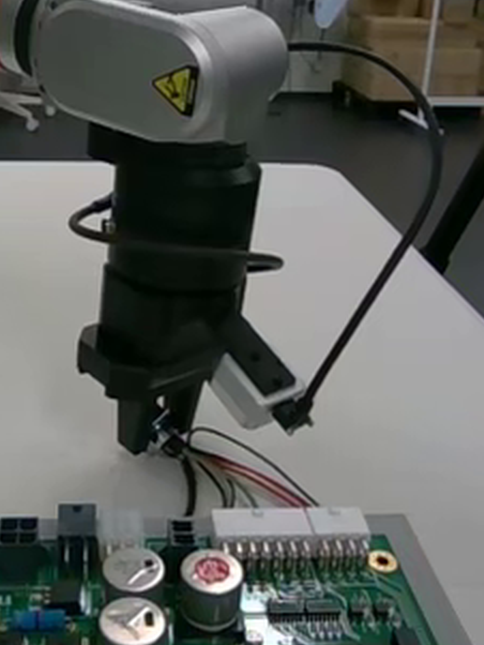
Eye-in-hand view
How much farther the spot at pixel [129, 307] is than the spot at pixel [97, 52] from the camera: 6.9 cm.
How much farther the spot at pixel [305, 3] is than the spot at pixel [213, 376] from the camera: 486.6 cm.
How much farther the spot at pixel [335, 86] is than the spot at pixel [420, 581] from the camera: 554.1 cm.
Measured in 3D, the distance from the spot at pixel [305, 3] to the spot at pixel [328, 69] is 54.3 cm.
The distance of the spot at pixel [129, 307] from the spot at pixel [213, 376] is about 6.4 cm.
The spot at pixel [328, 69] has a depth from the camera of 576.6 cm.
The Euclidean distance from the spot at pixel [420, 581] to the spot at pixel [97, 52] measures 29.7 cm.
